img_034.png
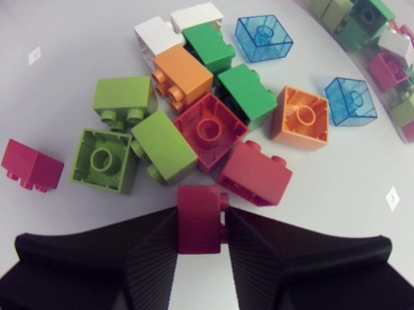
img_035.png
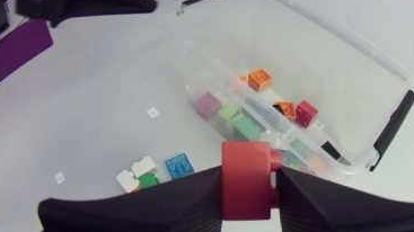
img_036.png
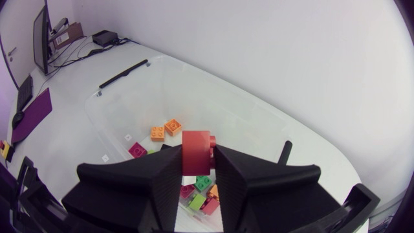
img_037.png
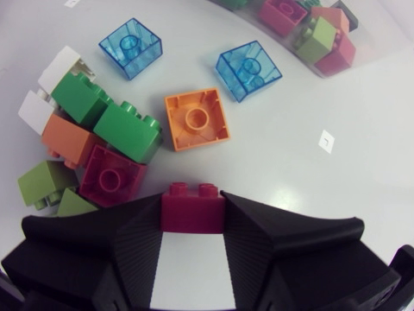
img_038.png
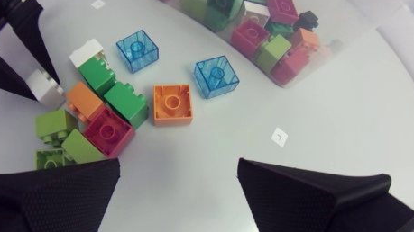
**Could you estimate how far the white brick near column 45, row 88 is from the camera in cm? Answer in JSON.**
{"value_cm": 13.7}

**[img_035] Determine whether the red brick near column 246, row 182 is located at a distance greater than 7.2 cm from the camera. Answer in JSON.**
{"value": true}

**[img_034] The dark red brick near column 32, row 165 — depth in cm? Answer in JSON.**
{"value_cm": 9.9}

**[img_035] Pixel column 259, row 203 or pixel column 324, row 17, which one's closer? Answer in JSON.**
{"value": "pixel column 259, row 203"}

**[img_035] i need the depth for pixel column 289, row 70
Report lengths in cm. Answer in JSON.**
{"value_cm": 39.6}

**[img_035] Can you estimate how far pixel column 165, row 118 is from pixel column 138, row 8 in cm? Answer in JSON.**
{"value_cm": 26.8}

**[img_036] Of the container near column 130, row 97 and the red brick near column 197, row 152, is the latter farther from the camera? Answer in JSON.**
{"value": false}

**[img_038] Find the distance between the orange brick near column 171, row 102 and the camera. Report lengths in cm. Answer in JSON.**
{"value_cm": 17.6}

